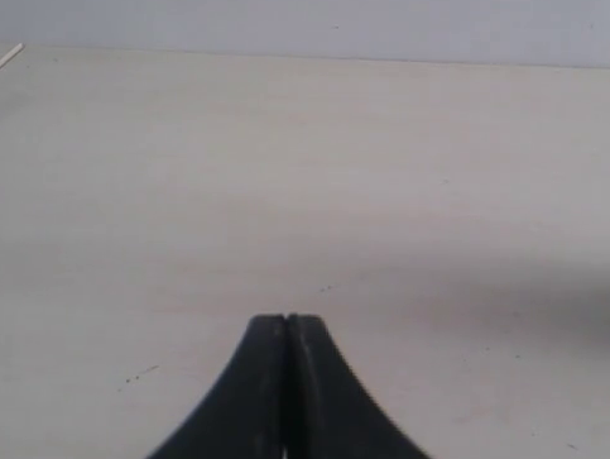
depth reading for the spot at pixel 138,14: 65.0 cm
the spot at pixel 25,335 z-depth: 35.5 cm
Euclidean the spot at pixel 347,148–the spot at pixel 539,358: 23.5 cm
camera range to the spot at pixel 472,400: 32.7 cm
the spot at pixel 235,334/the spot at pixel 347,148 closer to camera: the spot at pixel 235,334
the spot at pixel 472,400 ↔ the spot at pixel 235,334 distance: 13.2 cm
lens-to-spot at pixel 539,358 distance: 34.9 cm
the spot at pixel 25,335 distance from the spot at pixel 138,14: 41.3 cm
